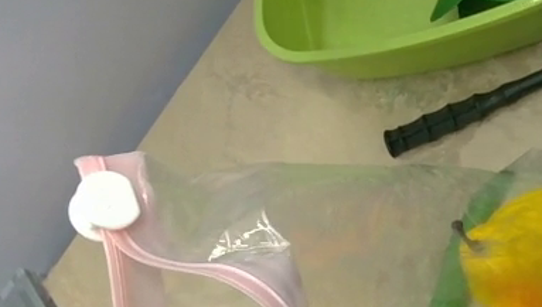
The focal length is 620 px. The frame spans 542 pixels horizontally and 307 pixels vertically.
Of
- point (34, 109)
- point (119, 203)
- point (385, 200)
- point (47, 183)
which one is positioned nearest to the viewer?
point (119, 203)

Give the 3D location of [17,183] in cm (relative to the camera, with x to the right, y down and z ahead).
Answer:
(-25.0, 3.0, 62.5)

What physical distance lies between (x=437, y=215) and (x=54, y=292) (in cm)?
42.0

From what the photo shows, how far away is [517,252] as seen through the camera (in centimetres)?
27.5

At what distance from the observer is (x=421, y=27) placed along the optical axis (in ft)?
1.609

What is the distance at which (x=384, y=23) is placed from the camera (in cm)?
51.5

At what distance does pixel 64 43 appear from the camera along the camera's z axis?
0.589 meters

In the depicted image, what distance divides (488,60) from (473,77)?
17 millimetres

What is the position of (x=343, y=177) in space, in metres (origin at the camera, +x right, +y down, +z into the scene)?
(0.057, 0.019, 0.477)

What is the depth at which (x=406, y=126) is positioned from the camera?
1.501 ft

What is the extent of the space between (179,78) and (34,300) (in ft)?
0.910

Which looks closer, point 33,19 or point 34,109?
point 33,19

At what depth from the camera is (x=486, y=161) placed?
16.55 inches

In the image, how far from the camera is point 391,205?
0.440m

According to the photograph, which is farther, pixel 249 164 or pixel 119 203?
pixel 249 164

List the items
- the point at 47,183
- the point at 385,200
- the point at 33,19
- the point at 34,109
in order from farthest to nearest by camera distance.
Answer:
the point at 47,183
the point at 34,109
the point at 33,19
the point at 385,200

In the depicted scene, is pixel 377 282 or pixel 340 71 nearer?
pixel 377 282

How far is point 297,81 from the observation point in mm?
552

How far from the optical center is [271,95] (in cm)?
56.5

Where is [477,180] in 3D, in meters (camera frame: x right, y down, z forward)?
(0.142, 0.018, 0.413)

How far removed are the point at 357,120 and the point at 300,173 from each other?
0.063m

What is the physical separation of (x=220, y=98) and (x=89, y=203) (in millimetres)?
457

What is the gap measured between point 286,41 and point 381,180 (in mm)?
138
